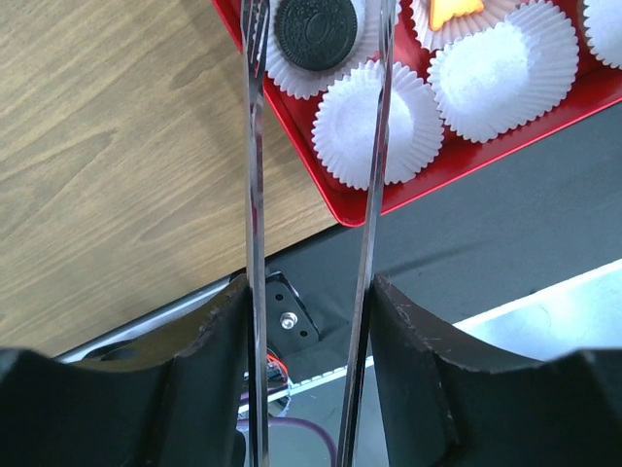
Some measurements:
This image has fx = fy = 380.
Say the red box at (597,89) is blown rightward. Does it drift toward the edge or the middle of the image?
the edge
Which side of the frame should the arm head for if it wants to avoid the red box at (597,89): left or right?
left
